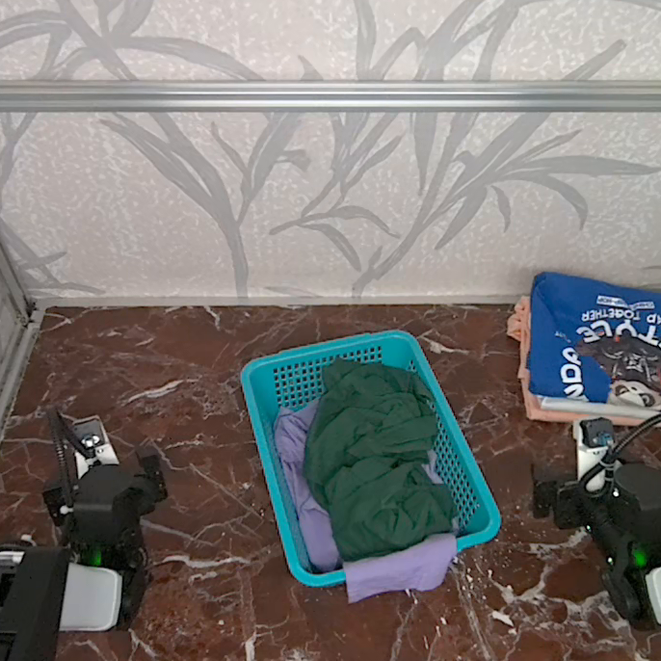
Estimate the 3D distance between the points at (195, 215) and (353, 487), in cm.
52.3
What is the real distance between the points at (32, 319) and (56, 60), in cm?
47.6
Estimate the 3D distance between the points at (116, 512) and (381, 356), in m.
0.477
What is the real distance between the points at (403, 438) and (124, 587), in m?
0.423
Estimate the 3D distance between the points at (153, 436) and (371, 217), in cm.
48.9
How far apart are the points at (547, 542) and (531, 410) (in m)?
0.206
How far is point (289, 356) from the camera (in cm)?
104.3
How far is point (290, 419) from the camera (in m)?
1.041
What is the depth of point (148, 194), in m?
1.115
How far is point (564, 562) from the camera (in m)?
0.939
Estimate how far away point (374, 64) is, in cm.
96.4
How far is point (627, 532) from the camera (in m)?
0.760
